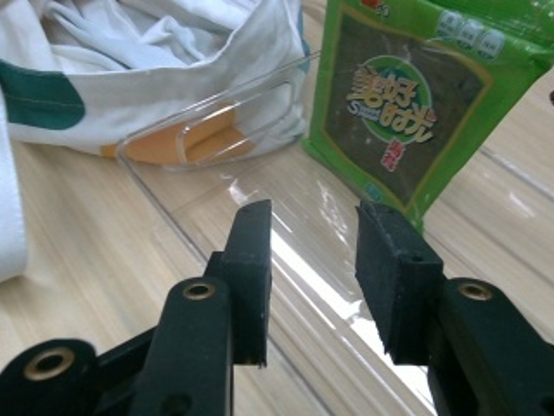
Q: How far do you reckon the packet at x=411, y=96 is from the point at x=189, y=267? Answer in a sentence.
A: In the real scene, the packet at x=411, y=96 and the point at x=189, y=267 are separated by 15.9 cm, point to point.
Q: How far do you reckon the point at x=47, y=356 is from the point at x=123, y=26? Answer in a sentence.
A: In the real scene, the point at x=47, y=356 and the point at x=123, y=26 are separated by 36.0 cm, point to point.
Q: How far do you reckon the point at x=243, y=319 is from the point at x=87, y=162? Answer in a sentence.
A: In the real scene, the point at x=243, y=319 and the point at x=87, y=162 are separated by 24.3 cm, point to point.
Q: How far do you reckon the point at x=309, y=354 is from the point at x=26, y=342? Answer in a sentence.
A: In the real scene, the point at x=309, y=354 and the point at x=26, y=342 are separated by 15.0 cm, point to point.
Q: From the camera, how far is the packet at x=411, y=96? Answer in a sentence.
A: The range from the camera to the packet at x=411, y=96 is 19.0 cm.
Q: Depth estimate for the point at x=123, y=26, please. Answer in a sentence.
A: The point at x=123, y=26 lies at roughly 34.7 cm from the camera.
